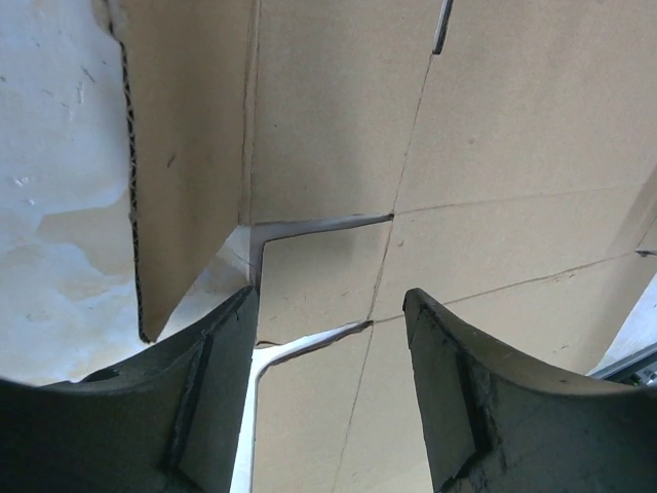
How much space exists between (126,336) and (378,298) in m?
0.106

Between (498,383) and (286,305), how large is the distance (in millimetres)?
107

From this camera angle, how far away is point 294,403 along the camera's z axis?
0.657 feet

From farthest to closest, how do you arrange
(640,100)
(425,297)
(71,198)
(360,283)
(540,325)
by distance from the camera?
1. (540,325)
2. (640,100)
3. (360,283)
4. (425,297)
5. (71,198)

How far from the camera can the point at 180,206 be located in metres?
0.113

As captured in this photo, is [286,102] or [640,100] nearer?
[286,102]

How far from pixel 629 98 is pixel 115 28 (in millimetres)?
232

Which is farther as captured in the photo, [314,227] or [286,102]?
[314,227]

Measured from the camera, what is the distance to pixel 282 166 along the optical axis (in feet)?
0.428

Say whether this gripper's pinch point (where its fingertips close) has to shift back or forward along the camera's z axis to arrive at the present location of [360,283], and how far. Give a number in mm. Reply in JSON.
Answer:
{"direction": "forward", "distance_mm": 29}

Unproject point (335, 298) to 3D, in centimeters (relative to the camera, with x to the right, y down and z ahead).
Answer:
(0.1, 2.2, 17.5)

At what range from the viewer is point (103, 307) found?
0.126 meters

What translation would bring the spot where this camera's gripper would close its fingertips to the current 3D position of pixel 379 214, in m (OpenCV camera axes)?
(0.017, -0.032, 0.012)

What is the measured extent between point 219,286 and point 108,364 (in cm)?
4.6

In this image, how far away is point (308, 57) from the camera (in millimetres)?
116

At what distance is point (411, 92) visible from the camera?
139mm

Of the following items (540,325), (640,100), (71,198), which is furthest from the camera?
(540,325)

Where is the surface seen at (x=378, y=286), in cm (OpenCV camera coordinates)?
(2.0, 1.8, 18.4)

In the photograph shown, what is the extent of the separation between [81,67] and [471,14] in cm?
11.9

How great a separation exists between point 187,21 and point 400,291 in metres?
0.141

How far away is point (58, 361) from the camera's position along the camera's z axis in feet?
0.420

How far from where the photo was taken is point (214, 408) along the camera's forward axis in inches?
3.79

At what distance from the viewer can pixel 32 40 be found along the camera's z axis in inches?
3.40

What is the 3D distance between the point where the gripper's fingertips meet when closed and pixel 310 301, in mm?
22

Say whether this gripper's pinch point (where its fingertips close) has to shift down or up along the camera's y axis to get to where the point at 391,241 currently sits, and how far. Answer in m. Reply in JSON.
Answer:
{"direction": "up", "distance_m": 0.021}

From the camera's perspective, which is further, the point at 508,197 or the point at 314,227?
the point at 508,197

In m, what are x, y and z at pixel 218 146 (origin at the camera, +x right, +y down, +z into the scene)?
(-0.033, -0.029, 0.114)
